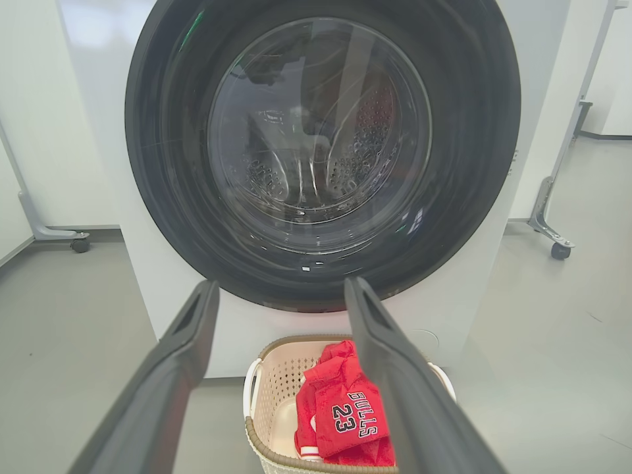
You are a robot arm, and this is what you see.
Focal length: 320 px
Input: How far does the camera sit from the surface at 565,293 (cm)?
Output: 107.2 cm from the camera.
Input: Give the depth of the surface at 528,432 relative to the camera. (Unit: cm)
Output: Approximately 61.2 cm.
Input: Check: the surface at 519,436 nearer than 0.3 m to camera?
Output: No.
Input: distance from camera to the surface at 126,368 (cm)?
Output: The depth is 53.5 cm.
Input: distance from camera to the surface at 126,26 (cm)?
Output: I'd say 34.2 cm.
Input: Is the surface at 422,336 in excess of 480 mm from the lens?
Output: Yes.
